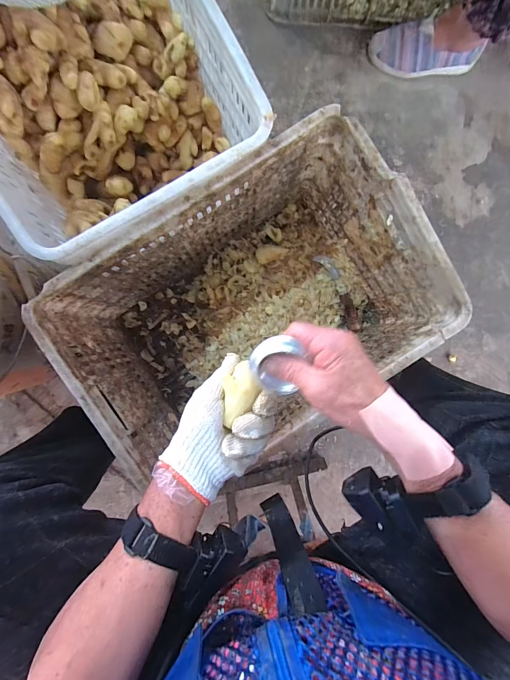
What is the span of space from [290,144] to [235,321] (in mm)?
319

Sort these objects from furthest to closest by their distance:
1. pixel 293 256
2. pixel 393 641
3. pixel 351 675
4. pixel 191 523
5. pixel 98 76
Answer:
pixel 293 256, pixel 98 76, pixel 191 523, pixel 393 641, pixel 351 675

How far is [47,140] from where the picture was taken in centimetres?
47.6

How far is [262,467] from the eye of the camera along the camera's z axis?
69.3 centimetres

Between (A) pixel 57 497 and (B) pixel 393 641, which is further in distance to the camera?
(A) pixel 57 497

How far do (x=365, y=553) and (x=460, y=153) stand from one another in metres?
0.84

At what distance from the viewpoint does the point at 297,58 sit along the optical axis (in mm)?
683

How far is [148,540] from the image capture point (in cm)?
26.2

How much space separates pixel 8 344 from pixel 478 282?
0.93 meters

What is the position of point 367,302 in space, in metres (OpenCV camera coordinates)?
(0.247, -0.083, 0.676)

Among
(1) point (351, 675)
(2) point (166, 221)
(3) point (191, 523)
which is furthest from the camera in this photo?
(2) point (166, 221)

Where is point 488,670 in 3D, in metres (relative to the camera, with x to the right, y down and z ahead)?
(0.207, 0.294, 0.274)

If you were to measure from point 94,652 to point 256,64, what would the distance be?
967 mm

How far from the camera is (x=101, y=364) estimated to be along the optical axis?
1.603 feet

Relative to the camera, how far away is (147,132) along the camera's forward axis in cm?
52.7

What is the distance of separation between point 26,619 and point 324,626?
23.0 cm

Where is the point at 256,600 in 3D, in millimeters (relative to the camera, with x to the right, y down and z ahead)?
(1, 244, 288)

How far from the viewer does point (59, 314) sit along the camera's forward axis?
0.46 metres

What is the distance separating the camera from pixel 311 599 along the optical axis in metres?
0.28

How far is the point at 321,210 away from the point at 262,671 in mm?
648

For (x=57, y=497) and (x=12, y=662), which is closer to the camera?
(x=12, y=662)

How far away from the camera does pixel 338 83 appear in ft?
2.23

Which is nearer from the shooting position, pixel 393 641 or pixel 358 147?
pixel 393 641
